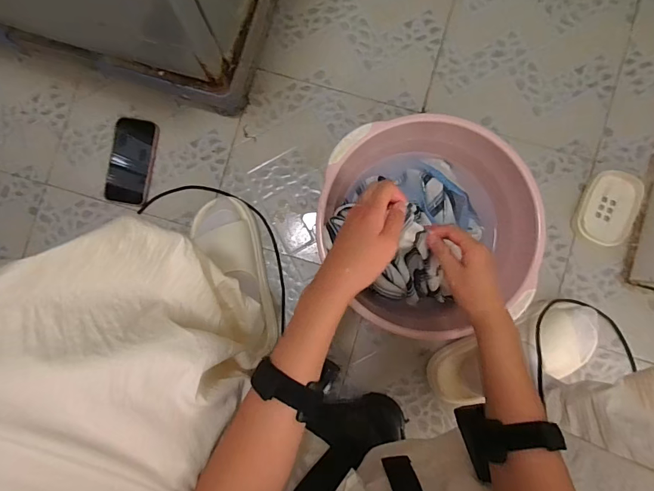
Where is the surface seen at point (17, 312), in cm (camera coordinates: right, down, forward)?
(-19.7, 4.3, 24.4)

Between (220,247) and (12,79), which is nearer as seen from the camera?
(220,247)

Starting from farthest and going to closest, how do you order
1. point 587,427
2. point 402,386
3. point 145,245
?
point 402,386 > point 587,427 > point 145,245

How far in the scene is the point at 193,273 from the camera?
40.4 centimetres

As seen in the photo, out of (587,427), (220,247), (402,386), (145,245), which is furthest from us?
(402,386)

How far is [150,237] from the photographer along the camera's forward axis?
0.349 m

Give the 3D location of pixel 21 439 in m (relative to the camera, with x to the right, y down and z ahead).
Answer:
(-0.180, 0.114, 0.226)

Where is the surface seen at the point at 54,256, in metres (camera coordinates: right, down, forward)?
(-0.185, 0.007, 0.259)

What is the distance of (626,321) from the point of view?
0.636m

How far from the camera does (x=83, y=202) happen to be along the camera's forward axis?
658 millimetres

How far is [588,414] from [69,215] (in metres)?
0.785

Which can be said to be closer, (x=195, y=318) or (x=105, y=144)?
(x=195, y=318)

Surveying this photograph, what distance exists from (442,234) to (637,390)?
0.242 metres

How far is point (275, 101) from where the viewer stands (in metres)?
0.676

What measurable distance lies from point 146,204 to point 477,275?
0.540 m

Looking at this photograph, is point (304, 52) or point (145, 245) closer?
point (145, 245)

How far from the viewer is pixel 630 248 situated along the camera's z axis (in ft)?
2.114

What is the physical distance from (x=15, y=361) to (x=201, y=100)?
0.501 m

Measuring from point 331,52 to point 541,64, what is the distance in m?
0.356

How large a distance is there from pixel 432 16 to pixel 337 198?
0.372 metres

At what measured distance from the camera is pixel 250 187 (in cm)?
67.1

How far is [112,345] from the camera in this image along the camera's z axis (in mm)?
283

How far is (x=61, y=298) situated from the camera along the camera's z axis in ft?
0.902
